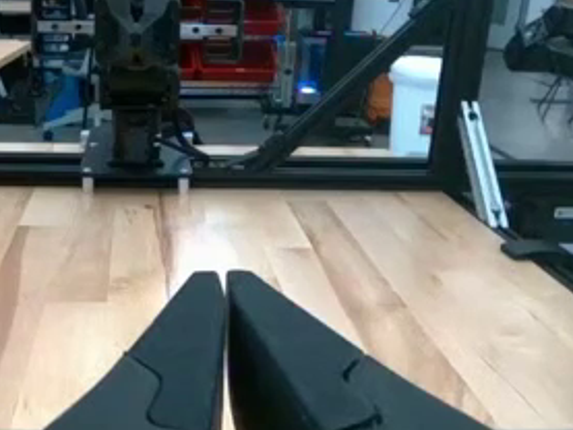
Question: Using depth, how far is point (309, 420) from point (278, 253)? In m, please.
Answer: It's about 0.550 m.

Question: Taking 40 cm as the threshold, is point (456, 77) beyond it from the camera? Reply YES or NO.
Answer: YES

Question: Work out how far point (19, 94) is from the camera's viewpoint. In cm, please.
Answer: I'd estimate 208.4 cm.

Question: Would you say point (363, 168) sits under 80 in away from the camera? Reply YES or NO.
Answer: YES

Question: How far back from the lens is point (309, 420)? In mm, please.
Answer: Somewhere near 67 mm.

